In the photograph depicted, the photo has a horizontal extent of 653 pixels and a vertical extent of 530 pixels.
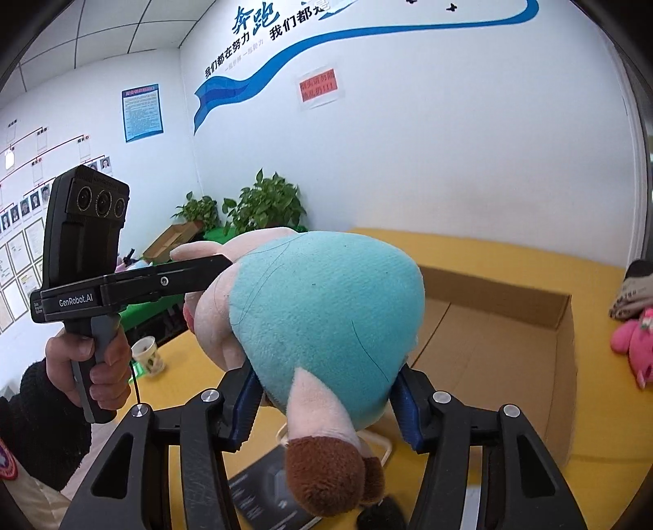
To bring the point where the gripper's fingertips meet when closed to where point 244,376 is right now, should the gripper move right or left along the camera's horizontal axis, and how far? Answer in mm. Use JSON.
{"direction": "left", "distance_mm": 32}

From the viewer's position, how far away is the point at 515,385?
0.275m

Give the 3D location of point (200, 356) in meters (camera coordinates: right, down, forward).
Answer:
(-0.277, 0.170, 0.501)

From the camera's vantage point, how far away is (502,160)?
63.5 cm

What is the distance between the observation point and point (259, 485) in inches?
7.91

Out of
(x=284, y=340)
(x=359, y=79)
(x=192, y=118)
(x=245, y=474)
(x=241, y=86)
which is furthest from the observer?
(x=192, y=118)

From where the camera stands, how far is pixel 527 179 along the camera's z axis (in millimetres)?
603

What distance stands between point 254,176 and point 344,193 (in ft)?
2.337

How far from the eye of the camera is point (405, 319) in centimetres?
9.2

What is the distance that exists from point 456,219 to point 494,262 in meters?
0.289

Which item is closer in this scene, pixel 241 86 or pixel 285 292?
pixel 285 292

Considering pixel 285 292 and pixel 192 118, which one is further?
pixel 192 118

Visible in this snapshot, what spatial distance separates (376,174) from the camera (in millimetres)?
999

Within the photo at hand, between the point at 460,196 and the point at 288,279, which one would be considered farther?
the point at 460,196

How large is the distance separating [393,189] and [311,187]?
0.468 m

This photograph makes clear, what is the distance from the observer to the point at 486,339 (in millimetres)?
381

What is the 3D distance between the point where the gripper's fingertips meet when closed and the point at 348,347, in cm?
4.8

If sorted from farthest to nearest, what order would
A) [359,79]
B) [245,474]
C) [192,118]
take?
[192,118]
[359,79]
[245,474]

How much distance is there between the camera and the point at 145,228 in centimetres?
177.3

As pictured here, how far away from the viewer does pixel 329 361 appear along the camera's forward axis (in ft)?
0.275

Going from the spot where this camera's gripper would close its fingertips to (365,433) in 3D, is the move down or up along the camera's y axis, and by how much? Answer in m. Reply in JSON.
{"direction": "down", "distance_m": 0.168}

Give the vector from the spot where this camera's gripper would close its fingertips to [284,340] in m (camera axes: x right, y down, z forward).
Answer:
(-0.015, -0.015, -0.043)

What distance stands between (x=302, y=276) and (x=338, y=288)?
14 millimetres

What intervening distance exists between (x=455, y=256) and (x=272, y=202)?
0.912 m

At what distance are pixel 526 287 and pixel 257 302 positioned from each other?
1.585 ft

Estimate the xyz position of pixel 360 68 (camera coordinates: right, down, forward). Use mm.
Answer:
(162, -909, 768)

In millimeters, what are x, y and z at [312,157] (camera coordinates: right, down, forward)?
(-51, -633, 1163)
